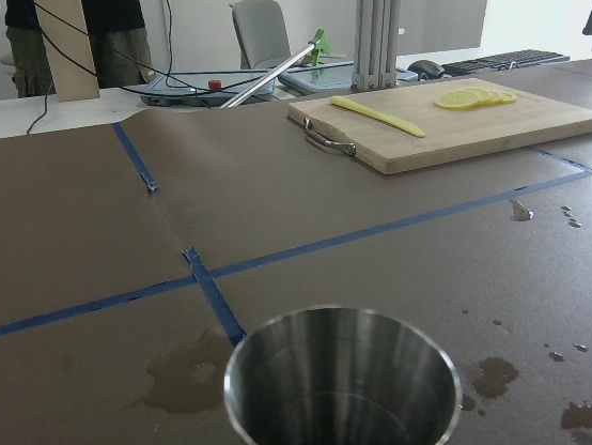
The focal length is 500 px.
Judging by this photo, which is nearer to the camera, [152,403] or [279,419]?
[279,419]

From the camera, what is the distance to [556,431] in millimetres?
227

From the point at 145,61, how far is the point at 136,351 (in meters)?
1.50

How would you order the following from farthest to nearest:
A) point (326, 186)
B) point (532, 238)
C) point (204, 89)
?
point (204, 89), point (326, 186), point (532, 238)

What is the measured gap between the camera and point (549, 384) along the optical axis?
0.25 m

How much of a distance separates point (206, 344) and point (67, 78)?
1058mm

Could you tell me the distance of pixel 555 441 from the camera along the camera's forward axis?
222 mm

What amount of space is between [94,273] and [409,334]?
0.25 m

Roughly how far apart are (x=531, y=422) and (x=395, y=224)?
19.8cm

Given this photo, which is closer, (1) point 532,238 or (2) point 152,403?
(2) point 152,403

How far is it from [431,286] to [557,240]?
124 mm

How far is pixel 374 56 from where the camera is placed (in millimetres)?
754

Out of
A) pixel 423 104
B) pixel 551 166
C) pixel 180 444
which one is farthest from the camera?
pixel 423 104

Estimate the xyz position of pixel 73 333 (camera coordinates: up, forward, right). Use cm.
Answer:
(-6.5, 29.2, -13.1)

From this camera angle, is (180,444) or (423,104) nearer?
(180,444)

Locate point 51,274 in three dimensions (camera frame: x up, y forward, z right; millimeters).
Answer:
(-36, 347, -171)

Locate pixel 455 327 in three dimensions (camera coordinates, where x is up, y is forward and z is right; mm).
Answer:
(-62, 292, 94)

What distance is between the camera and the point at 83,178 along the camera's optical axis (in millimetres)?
498

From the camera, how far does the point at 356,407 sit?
0.622 feet

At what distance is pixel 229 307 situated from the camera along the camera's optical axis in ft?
1.02

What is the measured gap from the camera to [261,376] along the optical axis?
182mm

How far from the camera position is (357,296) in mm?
319

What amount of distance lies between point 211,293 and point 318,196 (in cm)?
16.5
